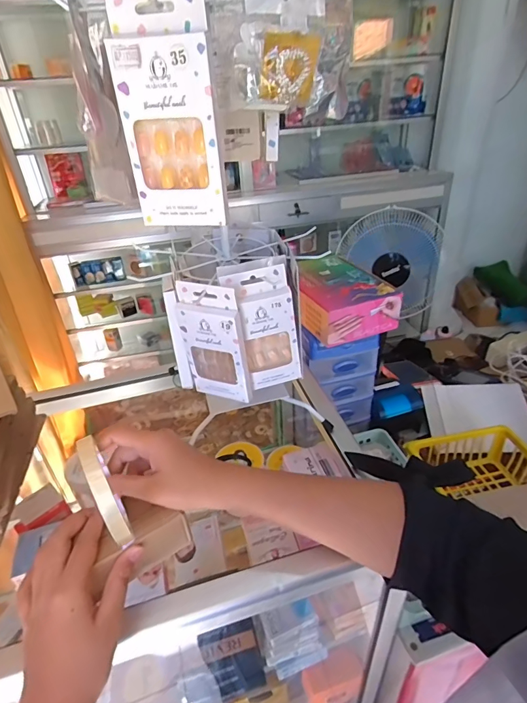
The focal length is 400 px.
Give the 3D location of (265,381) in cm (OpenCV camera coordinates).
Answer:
(0.2, 3.5, 46.7)

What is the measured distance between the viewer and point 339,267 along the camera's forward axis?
2.465ft

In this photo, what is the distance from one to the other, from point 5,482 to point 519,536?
1.665 feet

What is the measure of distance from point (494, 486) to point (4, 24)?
6.877ft

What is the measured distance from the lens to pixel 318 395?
1.897ft

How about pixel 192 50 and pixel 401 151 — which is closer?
pixel 192 50

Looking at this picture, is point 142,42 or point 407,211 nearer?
point 142,42

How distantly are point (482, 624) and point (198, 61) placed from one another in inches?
17.31

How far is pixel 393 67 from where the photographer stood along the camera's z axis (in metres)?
2.08

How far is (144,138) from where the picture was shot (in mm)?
294

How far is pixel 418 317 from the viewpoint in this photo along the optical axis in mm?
2260

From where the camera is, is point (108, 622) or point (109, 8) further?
point (108, 622)

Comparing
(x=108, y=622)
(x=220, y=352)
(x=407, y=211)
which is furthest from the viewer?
(x=407, y=211)

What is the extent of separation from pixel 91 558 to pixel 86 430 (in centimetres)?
172.3

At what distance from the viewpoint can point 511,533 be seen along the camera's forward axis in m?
0.34

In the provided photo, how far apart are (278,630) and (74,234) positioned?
193.2 cm

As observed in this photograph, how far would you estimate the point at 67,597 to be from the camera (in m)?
0.32

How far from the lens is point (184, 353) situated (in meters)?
0.45

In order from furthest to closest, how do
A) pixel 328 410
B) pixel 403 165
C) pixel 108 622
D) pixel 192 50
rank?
1. pixel 403 165
2. pixel 328 410
3. pixel 108 622
4. pixel 192 50

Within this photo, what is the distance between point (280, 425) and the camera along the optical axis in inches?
31.15

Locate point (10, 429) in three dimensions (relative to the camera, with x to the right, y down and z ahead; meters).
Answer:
(-0.311, 0.095, 0.494)

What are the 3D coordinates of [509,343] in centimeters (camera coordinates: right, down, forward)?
(57.3, -1.8, 94.1)

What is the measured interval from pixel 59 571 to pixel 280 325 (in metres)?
0.29
